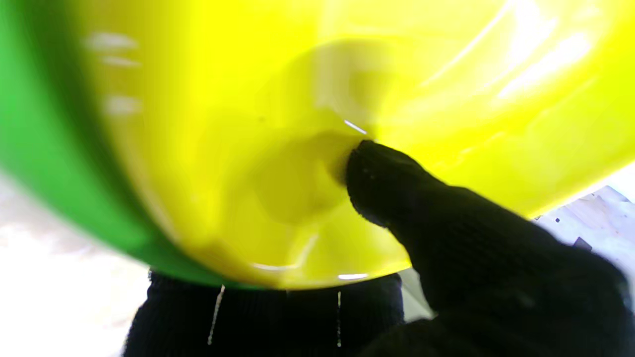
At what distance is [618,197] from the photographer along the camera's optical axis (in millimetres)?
782

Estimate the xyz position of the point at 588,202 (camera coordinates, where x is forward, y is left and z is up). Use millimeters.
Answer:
(775, -821, -71)

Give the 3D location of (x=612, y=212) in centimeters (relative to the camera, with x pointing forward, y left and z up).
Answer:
(75.0, -86.8, -9.9)

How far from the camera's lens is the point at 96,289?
120 mm

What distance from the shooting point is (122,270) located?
0.396 ft

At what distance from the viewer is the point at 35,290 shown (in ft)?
0.33

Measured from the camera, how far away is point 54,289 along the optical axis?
0.342 feet

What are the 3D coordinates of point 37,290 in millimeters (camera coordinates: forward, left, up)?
(100, 101, -42)

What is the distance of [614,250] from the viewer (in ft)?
2.24

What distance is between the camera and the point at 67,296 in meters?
0.11

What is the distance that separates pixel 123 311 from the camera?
0.15 metres

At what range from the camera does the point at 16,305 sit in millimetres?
99
